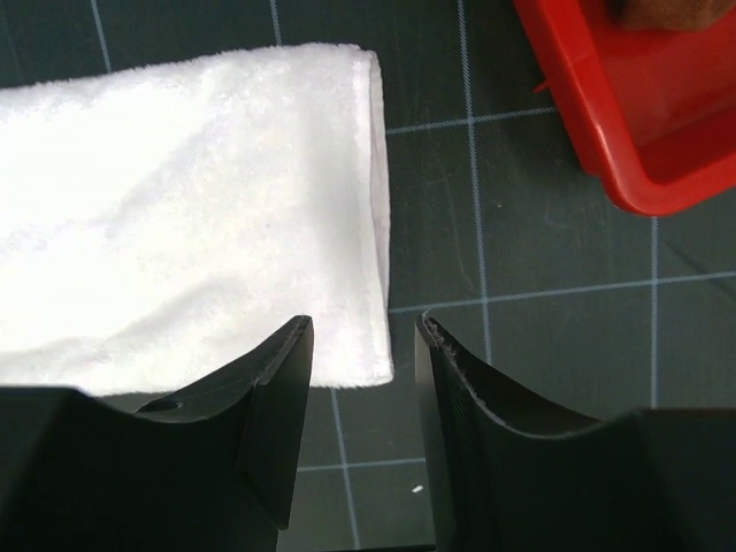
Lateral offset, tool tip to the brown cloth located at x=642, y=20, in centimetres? 13.4 centimetres right.
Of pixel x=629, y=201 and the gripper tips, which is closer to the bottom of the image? The gripper tips are nearer the bottom of the image than pixel x=629, y=201.
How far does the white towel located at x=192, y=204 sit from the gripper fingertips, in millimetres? That's about 158 millimetres.
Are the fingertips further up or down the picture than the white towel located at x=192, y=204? In the picture, the fingertips appear further down.
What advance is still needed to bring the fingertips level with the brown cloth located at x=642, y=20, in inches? 6.0 inches.
